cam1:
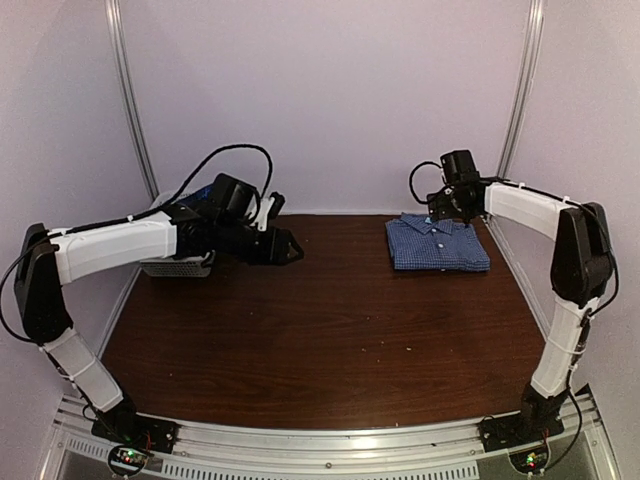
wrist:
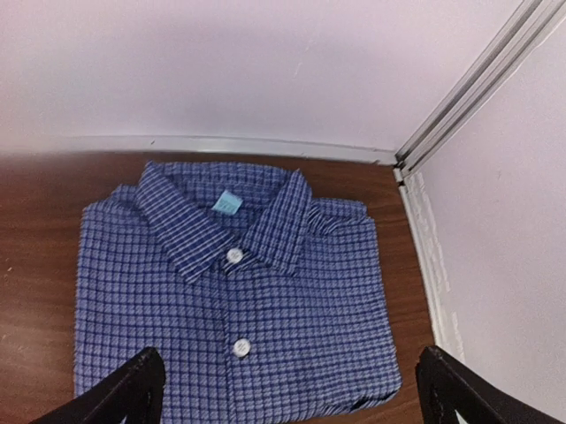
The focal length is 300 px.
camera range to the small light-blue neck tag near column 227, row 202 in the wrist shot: 26.6 centimetres.
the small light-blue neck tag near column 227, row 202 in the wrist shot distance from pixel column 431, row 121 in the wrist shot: 29.2 centimetres.
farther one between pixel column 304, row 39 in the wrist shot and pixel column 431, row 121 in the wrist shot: Pixel column 431, row 121 in the wrist shot.
